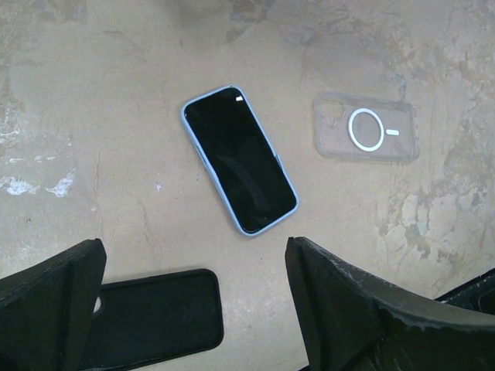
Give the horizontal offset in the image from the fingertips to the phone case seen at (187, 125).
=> 0.018 m to the left.
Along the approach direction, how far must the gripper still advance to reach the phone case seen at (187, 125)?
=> About 0.189 m.
